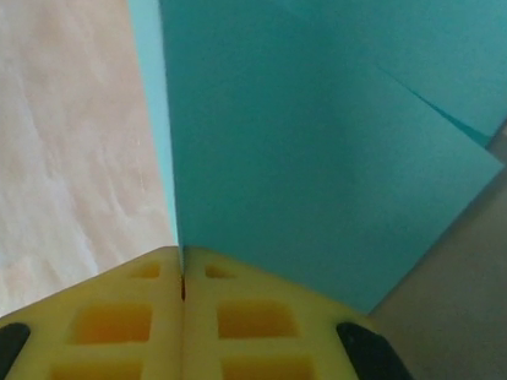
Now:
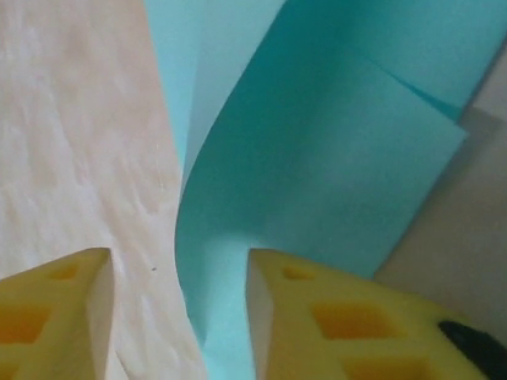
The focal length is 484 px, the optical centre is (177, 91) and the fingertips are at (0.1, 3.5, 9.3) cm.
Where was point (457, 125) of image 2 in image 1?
[489, 153]
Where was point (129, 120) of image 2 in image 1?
[106, 113]
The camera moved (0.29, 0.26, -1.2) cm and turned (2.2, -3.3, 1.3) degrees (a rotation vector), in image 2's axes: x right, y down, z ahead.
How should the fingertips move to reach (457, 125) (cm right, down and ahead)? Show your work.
Same point in image 1: (489, 153)
Lens distortion: small
Without the rotation = (489, 153) rotated by (-2.2, 3.3, -1.3) degrees = (534, 167)
Shift in x = 534 - 457 = 77 px
Pixels from centre = 534 - 177 = 357 px
Depth = (focal length * move right - pixels from centre * move ahead) / shift = (484 * 0.29 - 357 * (-1.2)) / 77 = (140.36 - (-428.4)) / 77 = 568.76 / 77 = 7.4 cm
Right of the camera = (x - centre x) * depth / focal length = (457 - 177) * 7.4 / 484 = 4.3 cm
Down from the camera = (y - centre y) * depth / focal length = (125 - 91) * 7.4 / 484 = 0.5 cm
Offset = (right, down, depth) - fingertips = (4.3, 0.5, 7.4) - (0.1, 3.5, 9.3) = (4.2, -3.0, -1.9) cm
Would the fingertips close on that exact spot? no
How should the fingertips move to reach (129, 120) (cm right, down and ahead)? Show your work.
Same point in image 1: (106, 113)
Lens distortion: small
Without the rotation = (106, 113) rotated by (-2.2, 3.3, -1.3) degrees = (135, 133)
Shift in y = 133 - 120 = 13 px
Pixels from centre = 133 - 91 = 42 px
Depth = (focal length * move down - pixels from centre * move ahead) / shift = (484 * 0.26 - 42 * (-1.2)) / 13 = (125.84 - (-50.4)) / 13 = 176.24 / 13 = 13.6 cm
Right of the camera = (x - centre x) * depth / focal length = (129 - 177) * 13.6 / 484 = -1.3 cm
Down from the camera = (y - centre y) * depth / focal length = (120 - 91) * 13.6 / 484 = 0.8 cm
Offset = (right, down, depth) - fingertips = (-1.3, 0.8, 13.6) - (0.1, 3.5, 9.3) = (-1.4, -2.7, 4.3) cm
Would the fingertips close on that exact spot? no
